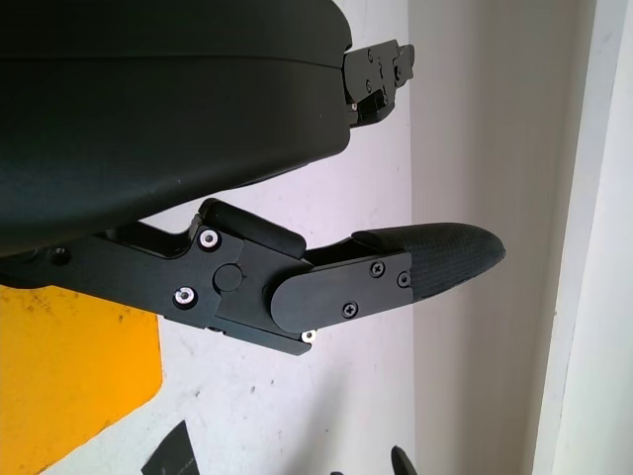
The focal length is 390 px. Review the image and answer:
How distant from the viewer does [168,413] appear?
0.597 ft

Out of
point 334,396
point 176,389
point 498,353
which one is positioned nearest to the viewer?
point 176,389

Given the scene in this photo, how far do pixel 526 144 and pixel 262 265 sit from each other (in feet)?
1.399

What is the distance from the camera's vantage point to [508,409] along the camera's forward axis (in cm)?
54.3

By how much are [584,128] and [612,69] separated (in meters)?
0.054

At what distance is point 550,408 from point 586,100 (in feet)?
1.263

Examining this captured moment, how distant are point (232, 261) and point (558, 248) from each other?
18.08 inches

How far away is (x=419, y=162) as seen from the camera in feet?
1.596

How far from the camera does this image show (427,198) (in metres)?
0.498

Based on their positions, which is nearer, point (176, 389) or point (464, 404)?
point (176, 389)

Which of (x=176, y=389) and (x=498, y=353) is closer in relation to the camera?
(x=176, y=389)

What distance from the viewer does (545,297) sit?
1.514 ft

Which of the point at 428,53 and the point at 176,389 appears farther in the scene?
the point at 428,53

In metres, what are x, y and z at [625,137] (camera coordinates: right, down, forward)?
(0.299, -0.093, 0.371)

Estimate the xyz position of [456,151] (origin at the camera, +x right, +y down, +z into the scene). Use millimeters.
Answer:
(168, -98, 462)

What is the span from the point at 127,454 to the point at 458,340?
0.481m

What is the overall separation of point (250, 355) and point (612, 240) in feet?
1.323

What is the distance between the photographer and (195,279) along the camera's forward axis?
7.8 centimetres

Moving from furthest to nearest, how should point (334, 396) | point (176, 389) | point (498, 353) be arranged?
point (498, 353) > point (334, 396) > point (176, 389)

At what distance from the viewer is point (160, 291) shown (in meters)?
0.076

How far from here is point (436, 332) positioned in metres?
0.562

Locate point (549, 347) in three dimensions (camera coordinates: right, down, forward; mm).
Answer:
(291, 142, 479)

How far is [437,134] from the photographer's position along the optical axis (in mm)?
466
